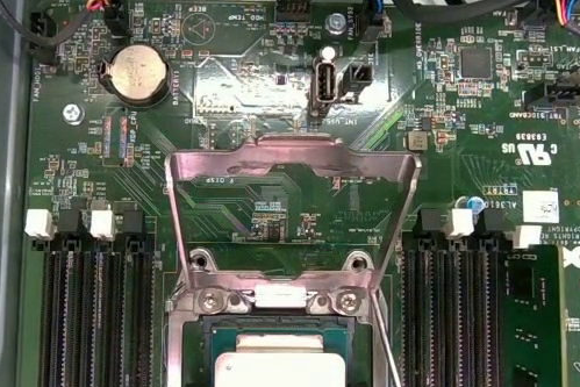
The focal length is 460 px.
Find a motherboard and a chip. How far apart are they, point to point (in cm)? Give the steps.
Motherboard: pixel (503, 285), depth ≈ 15.5 cm
Chip: pixel (475, 58), depth ≈ 16.8 cm
Difference in the image plane ≈ 8.1 cm
Depth difference = 16.8 - 15.5 = 1.3 cm
Straight-line distance = sqrt(difference in the image plane^2 + depth difference^2) = sqrt(8.1^2 + 1.3^2) = 8.2 cm
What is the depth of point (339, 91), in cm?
16.8
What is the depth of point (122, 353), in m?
0.158
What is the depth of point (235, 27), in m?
0.169
